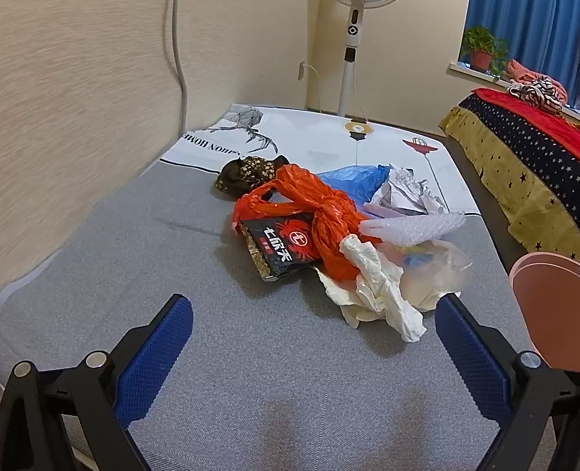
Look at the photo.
Tell me the distance from the viewpoint to the grey mat at pixel column 117, row 264.
It's about 26.0 cm away.
Tell me the distance from the viewpoint to the blue bag at pixel column 355, row 180.
It's about 36.5 cm away.
Tell me the distance from the viewpoint to the spot at pixel column 389, row 321.
It's about 21.5 cm away.
Tell me the distance from the viewpoint to the orange plastic bag at pixel column 325, row 214.
It's about 28.2 cm away.
Tell me the distance from the viewpoint to the spot at pixel column 220, row 92.
It's about 56.8 cm away.
Tell me the distance from the viewpoint to the spot at pixel column 248, row 224.
It's about 26.4 cm away.
How far is it from the orange plastic bag at pixel column 325, row 214 over to the black snack packet at pixel column 283, row 246?
About 5.3 cm apart.
